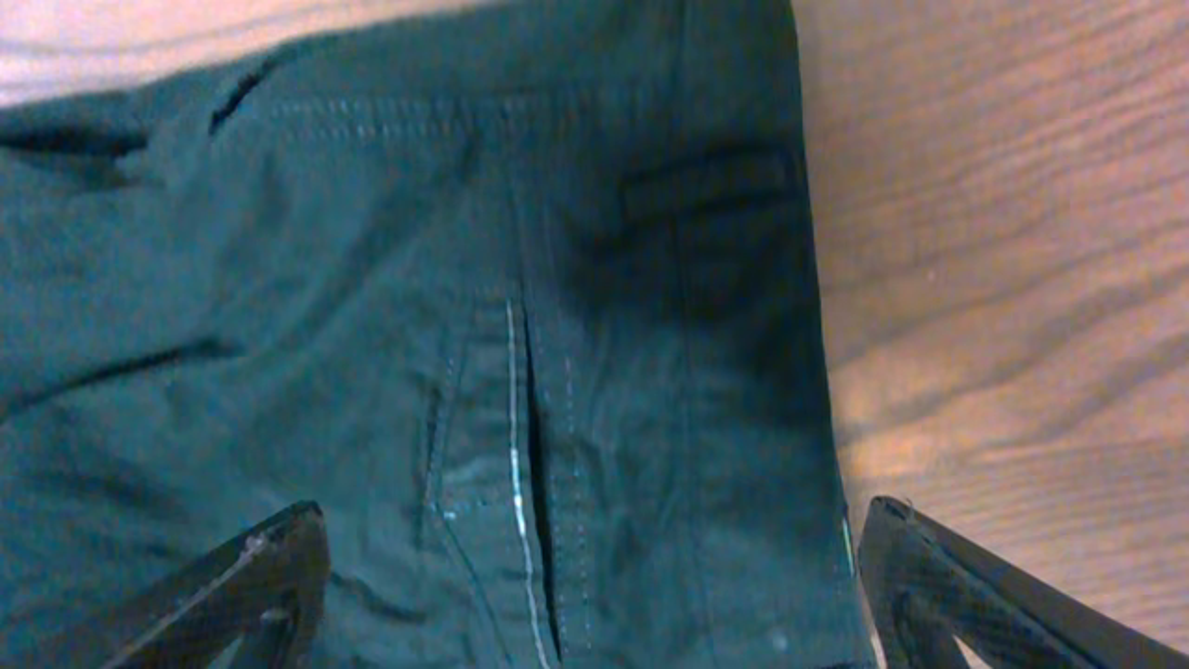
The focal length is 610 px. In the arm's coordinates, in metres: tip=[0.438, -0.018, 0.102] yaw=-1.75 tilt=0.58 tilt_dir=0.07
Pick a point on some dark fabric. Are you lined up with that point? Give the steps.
Dark fabric: pixel (411, 279)
Where the gripper would land: (638, 482)
Gap right in the image ≈ -0.068 m
Gap up in the image ≈ 0.062 m
Image right, in the arm's axes = (cos(yaw), sin(yaw)) = (cos(-1.75), sin(-1.75)) = (-0.178, -0.984)
Image up, in the arm's axes = (-sin(yaw), cos(yaw)) = (0.984, -0.178)
Move = gap right · image right + gap up · image up = -0.068 · (-0.178, -0.984) + 0.062 · (0.984, -0.178) = (0.073, 0.056) m
Target = tip + move = (0.438, -0.018) + (0.073, 0.056) = (0.511, 0.038) m
Length of the move = √(0.073² + 0.056²) = 0.092 m
Lined up (within 0.02 m)? 0.092 ≥ 0.02, so no
